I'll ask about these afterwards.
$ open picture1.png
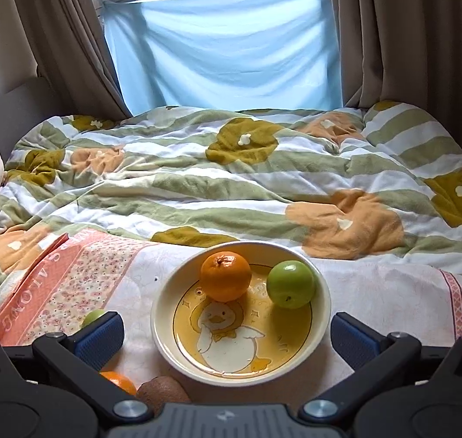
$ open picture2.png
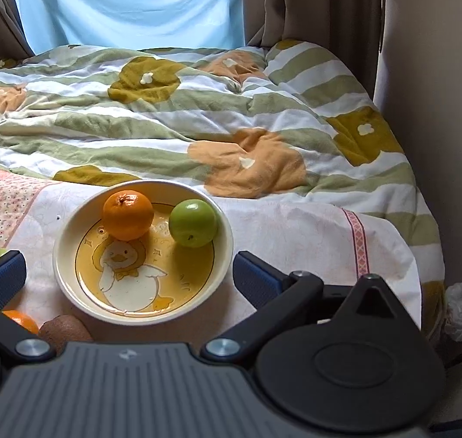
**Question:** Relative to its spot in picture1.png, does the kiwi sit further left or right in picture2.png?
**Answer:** Left.

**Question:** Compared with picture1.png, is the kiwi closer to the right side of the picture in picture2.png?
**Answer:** No.

